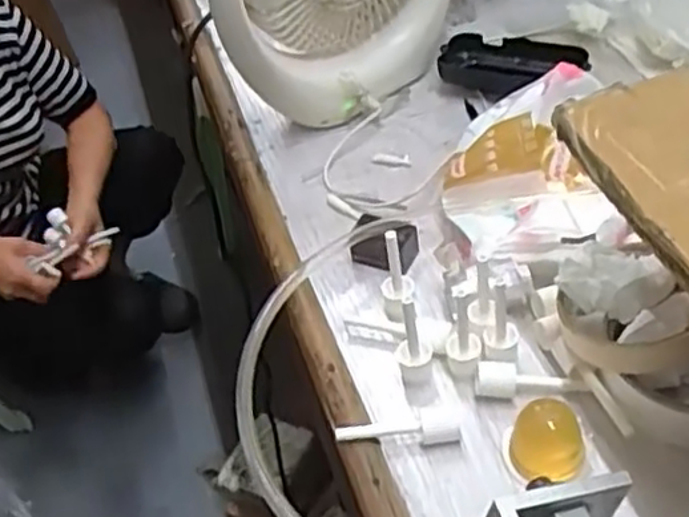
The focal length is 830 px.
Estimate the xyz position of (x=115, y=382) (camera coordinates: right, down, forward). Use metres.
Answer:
(-0.373, 0.200, 1.372)

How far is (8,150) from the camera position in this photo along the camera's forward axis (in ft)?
3.679

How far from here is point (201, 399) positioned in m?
1.373

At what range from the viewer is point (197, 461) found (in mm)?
1277

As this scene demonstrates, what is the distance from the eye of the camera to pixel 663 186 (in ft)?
1.125

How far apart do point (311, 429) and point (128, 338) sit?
0.326 metres

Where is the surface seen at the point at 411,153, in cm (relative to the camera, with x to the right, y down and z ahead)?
(5.0, -7.8, 60.6)

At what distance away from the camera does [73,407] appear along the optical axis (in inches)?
54.91

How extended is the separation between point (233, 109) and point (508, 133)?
25.7 centimetres

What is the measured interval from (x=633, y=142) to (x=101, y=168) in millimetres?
963

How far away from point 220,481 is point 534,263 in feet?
2.596

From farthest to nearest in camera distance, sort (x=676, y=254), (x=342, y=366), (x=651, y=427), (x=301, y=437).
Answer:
(x=301, y=437) > (x=342, y=366) > (x=651, y=427) > (x=676, y=254)

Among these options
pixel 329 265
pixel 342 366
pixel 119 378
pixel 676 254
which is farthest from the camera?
pixel 119 378

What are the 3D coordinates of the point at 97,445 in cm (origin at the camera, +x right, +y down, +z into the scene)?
(-39.6, 30.0, 135.9)

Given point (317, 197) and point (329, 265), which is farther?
point (317, 197)

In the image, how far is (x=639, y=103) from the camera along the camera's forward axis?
38.5 centimetres

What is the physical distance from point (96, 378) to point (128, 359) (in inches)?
3.00

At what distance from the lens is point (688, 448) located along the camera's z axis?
0.401 metres

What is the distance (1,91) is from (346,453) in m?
0.881

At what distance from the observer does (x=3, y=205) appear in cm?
116.1

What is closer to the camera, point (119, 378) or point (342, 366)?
point (342, 366)

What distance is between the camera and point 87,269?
106.0 centimetres

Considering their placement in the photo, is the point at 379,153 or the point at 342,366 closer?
the point at 342,366
